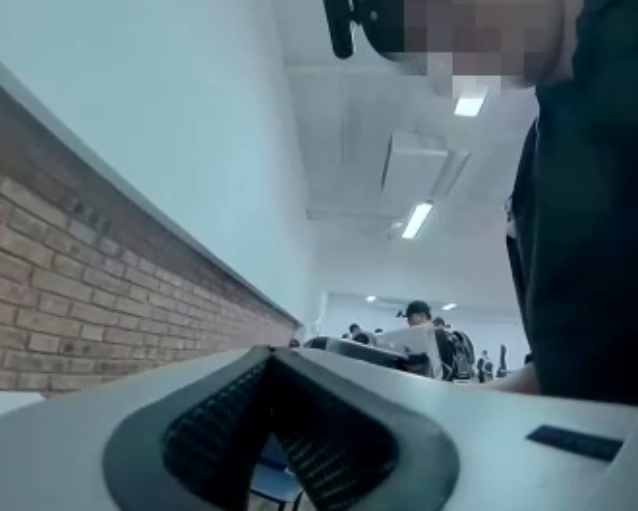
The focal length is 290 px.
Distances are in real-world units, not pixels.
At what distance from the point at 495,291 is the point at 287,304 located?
3783 millimetres

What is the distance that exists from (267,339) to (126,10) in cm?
311.9

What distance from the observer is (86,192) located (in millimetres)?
683

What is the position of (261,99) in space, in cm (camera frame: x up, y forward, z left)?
(101.3, 169.7, 35.1)

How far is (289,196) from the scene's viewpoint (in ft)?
9.26

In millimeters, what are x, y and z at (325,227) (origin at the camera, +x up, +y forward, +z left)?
(469, 4943, -120)

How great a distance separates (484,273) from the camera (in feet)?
16.47

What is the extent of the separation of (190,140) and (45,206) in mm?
583

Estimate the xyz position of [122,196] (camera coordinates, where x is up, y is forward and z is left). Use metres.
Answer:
(0.188, 0.844, 0.670)

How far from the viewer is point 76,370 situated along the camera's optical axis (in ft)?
2.38

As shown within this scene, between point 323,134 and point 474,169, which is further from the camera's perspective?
point 474,169

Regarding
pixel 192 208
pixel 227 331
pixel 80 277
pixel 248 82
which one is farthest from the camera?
pixel 227 331

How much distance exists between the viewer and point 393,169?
2.83 meters

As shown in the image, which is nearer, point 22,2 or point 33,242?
point 22,2

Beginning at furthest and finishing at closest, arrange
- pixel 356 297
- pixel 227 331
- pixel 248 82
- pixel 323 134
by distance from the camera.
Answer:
1. pixel 356 297
2. pixel 323 134
3. pixel 227 331
4. pixel 248 82

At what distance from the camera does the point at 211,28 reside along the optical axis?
3.108 feet

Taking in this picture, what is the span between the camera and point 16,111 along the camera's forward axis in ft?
1.32

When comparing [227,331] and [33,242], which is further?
[227,331]

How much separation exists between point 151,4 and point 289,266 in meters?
2.78

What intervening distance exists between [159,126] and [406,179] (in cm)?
262.8

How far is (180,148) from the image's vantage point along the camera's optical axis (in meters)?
0.93

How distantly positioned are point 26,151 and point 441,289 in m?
5.49

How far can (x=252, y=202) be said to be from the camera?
1798 mm
